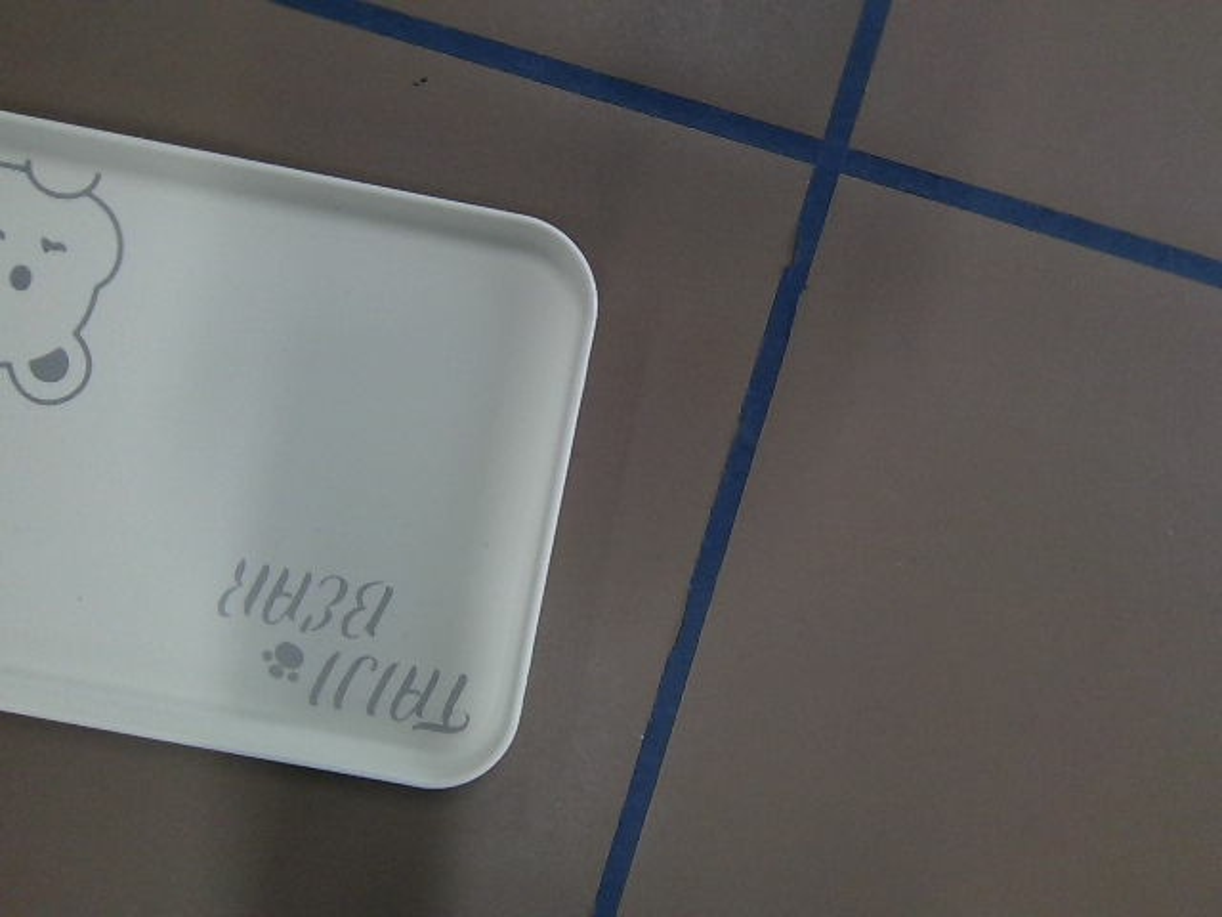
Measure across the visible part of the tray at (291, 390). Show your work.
Physical size ≈ 22.6 cm
Opposite edges: (197, 746), (306, 174)
Size in the image = √((306 - 197)² + (746 - 174)²) = 582 px
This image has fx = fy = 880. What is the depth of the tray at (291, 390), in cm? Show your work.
Distance from the camera = focal length · physical size / size in the image = 880 · 22.6 / 582 = 34.2 cm
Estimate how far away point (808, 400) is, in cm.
34.9
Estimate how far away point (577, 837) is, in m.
0.360
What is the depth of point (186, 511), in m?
0.345
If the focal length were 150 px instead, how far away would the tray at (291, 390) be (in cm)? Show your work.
Distance from the camera = focal length · physical size / size in the image = 150 · 22.6 / 582 = 5.8 cm
